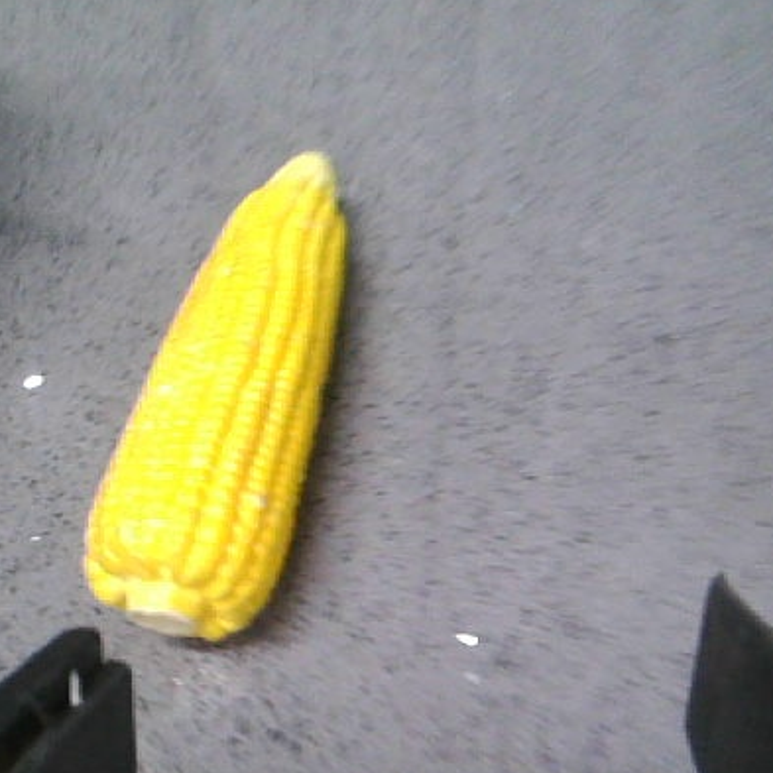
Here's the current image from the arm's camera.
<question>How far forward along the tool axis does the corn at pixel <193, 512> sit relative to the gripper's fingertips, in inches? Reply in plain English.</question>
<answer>Along where the gripper points, the separation between its tips and the corn at pixel <193, 512> is 4.6 in.</answer>
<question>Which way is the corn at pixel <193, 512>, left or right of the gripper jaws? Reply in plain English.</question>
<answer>Measured against the claw, the corn at pixel <193, 512> lies left.</answer>
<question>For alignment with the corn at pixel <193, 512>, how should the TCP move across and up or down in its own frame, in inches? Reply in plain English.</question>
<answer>The sideways and vertical offset from the gripper's axis to the corn at pixel <193, 512> is 2.0 in to the left and 1.3 in down.</answer>
